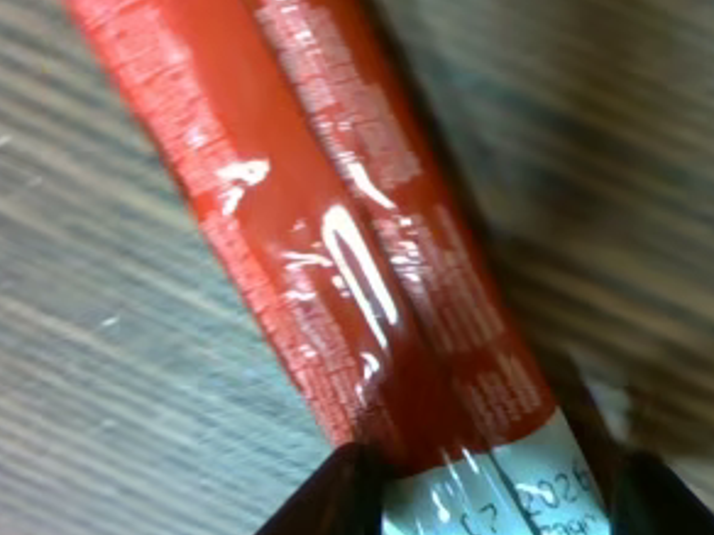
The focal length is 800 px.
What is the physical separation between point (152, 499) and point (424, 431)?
0.163 ft

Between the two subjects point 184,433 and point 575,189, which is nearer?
point 575,189

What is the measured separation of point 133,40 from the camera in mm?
88

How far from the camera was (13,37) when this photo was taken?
102mm

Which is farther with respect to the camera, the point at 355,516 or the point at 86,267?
the point at 86,267

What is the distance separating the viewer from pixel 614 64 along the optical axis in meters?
0.08

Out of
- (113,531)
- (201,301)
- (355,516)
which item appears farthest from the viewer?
(113,531)

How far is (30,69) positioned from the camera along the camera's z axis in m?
0.10

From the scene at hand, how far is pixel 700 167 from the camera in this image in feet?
0.28

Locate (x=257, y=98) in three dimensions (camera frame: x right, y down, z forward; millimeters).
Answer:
(-10, -18, 87)

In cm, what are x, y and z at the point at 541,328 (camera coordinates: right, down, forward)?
(2.3, 0.8, 9.7)

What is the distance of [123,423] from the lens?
0.12 metres

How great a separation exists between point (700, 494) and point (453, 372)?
0.04m

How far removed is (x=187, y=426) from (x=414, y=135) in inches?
2.18

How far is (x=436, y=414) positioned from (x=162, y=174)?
0.147 feet

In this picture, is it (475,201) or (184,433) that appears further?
(184,433)

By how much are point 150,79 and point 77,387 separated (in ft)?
0.17

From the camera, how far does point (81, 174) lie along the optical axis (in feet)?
0.35

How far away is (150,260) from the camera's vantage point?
10.9cm

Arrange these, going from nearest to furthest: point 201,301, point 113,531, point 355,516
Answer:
1. point 355,516
2. point 201,301
3. point 113,531

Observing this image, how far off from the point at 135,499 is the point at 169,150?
58mm

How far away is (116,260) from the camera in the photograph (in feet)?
0.36

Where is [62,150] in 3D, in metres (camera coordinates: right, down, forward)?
(-0.036, -0.015, 0.106)
